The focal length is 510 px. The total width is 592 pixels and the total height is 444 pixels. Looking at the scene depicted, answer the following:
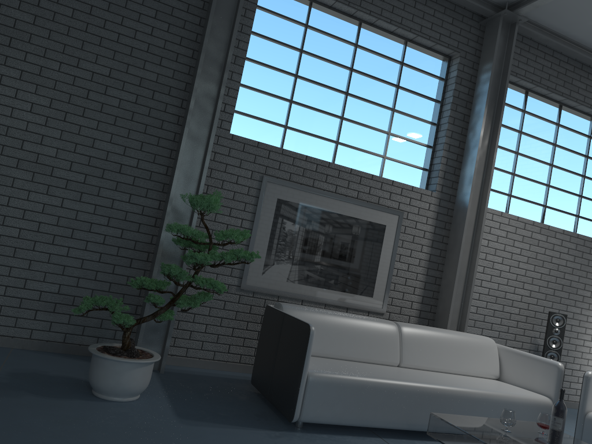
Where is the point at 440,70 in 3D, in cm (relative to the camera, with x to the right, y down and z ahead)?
(154, -162, 548)

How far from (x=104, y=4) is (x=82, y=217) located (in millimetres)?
1682

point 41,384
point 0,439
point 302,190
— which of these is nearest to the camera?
point 0,439

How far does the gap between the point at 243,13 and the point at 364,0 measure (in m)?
1.24

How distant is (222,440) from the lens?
9.12ft

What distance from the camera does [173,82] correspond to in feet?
13.9

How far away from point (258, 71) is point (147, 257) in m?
1.96

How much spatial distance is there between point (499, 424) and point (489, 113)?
3218 millimetres

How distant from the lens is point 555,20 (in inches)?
209

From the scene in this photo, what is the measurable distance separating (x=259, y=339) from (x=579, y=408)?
2417mm

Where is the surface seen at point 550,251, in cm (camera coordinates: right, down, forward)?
(288, 33, 581)

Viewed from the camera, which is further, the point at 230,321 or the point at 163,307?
the point at 230,321

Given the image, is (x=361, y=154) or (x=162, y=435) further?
(x=361, y=154)

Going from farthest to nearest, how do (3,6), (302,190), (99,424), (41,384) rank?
(302,190) → (3,6) → (41,384) → (99,424)

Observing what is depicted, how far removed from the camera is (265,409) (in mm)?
3497

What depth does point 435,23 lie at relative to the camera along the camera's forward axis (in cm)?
521

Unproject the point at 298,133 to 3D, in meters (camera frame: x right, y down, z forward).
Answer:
(0.02, -0.84, 4.86)

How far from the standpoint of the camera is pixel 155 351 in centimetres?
396

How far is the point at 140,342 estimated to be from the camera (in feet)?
12.6

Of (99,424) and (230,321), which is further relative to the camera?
(230,321)

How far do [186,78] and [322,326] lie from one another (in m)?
2.31

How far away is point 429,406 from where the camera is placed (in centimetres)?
351

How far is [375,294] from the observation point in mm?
4932
